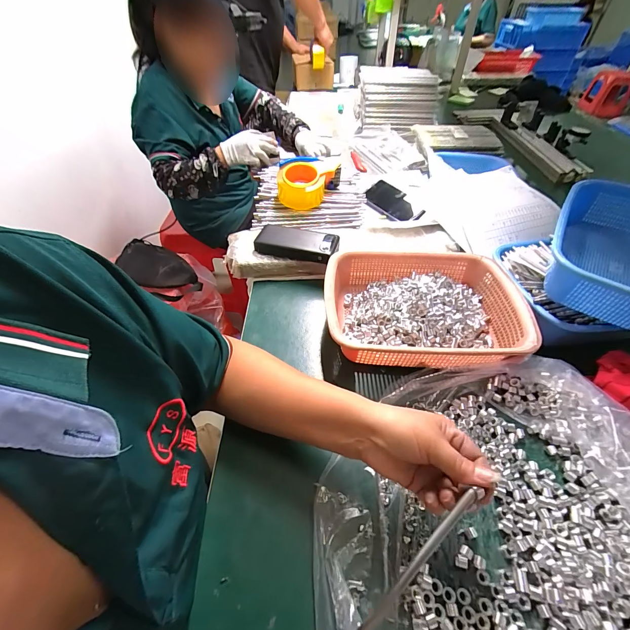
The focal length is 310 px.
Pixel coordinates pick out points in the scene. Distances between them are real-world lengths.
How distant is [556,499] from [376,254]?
402mm

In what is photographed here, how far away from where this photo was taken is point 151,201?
1116 millimetres

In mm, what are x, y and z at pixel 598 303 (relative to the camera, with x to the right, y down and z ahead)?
(375, -15, 412)

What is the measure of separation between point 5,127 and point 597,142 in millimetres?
1946

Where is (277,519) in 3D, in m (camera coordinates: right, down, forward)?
(-0.042, 0.226, 0.344)

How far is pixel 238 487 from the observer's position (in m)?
0.36

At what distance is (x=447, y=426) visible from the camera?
30.6 cm

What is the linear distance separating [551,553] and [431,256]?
41.3 centimetres

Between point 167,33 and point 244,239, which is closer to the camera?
point 244,239

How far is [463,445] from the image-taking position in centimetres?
29.9

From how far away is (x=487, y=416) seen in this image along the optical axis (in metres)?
0.41

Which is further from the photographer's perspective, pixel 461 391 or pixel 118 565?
pixel 461 391

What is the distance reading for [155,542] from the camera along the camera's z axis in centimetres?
20.9

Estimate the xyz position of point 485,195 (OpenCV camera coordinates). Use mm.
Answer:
(385, -270, 703)

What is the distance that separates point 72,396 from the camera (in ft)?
0.52

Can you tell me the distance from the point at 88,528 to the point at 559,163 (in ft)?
3.98

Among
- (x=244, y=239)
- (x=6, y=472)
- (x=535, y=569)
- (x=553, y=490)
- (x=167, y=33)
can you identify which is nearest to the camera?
(x=6, y=472)

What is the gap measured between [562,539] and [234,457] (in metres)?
0.36

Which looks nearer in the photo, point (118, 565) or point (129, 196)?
point (118, 565)

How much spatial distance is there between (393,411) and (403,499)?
0.12 m

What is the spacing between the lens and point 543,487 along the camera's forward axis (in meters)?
0.35

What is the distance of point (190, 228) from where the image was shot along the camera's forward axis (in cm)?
102.3

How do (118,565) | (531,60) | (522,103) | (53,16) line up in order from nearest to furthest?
(118,565) → (53,16) → (522,103) → (531,60)
